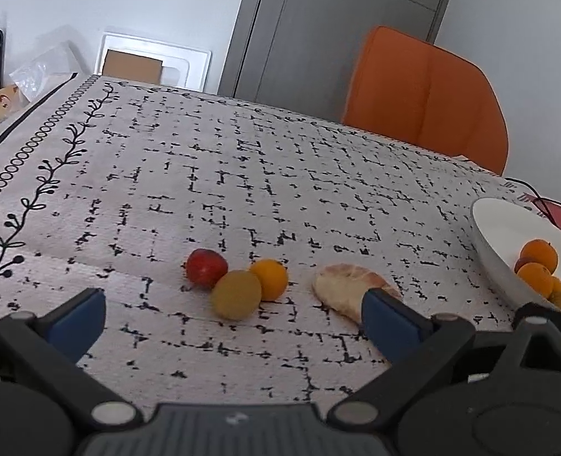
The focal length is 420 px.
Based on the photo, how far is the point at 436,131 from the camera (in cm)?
89.1

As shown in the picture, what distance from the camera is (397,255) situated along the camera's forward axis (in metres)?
0.331

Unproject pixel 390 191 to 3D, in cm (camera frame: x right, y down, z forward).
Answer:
(11.9, -3.8, 43.3)

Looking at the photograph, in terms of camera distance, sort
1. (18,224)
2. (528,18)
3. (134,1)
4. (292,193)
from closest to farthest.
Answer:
(18,224) → (292,193) → (528,18) → (134,1)

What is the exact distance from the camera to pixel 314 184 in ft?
1.262

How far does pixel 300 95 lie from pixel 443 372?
5.861 feet

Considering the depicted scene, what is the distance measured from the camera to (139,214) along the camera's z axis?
263 mm

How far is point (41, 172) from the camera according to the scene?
0.268 meters

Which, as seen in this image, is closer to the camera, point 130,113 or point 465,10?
point 130,113

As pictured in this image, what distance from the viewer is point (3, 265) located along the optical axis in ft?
0.625

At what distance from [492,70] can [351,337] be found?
1455mm

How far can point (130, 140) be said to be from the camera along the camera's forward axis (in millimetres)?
353

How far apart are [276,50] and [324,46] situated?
207mm

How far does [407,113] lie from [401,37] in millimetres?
168

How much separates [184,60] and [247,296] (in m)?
1.580

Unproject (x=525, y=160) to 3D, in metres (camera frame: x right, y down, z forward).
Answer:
(0.797, -0.197, 1.152)

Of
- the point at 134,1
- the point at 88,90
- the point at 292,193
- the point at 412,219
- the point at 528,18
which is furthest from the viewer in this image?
the point at 134,1

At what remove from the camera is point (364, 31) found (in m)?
1.627

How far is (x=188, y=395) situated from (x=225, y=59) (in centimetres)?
165.0

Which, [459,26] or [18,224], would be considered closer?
[18,224]

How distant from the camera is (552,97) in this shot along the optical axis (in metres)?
1.032

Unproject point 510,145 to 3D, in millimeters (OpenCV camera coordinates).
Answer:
(785, -258, 1222)

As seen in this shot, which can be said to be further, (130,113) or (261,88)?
(261,88)
